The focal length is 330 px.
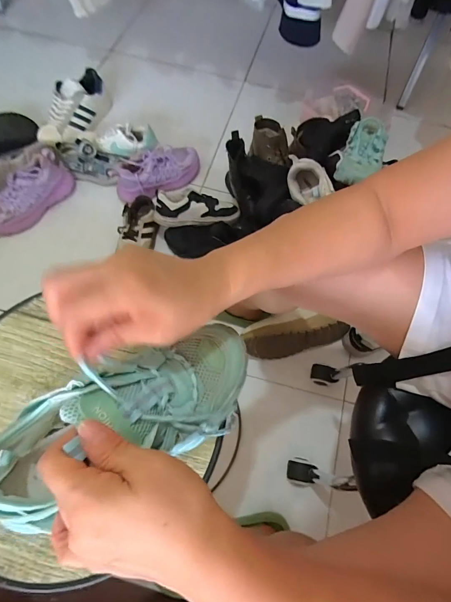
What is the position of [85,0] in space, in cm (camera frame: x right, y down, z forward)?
(-41.7, -91.3, 103.5)

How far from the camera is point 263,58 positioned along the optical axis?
1105 mm

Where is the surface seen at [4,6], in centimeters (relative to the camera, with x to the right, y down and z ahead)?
(-87.1, -117.5, 139.1)

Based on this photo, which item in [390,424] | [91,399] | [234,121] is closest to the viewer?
[91,399]

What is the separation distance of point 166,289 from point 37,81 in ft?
4.956

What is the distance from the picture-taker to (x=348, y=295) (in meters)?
0.371

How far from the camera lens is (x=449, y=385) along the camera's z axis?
0.386 meters

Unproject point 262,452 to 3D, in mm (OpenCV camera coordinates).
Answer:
(86, 339, 722)

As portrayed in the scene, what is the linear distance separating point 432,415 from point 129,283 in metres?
0.429

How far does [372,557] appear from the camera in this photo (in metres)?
0.269

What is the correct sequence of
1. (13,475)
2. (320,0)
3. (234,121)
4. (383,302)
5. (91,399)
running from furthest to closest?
1. (234,121)
2. (320,0)
3. (383,302)
4. (13,475)
5. (91,399)

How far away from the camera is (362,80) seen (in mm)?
1255

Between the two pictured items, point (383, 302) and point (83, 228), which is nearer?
point (383, 302)

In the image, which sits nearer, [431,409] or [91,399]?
[91,399]

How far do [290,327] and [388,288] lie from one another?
34.6cm

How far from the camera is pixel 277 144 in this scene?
90.7cm

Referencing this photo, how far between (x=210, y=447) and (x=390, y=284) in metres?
0.265

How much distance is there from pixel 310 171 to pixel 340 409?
1.785 ft

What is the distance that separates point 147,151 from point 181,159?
99 millimetres

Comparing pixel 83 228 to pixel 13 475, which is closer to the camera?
pixel 13 475

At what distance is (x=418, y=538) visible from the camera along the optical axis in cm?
28.8

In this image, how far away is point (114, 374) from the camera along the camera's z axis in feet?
0.889

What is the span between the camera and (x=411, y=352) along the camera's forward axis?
39.2 cm
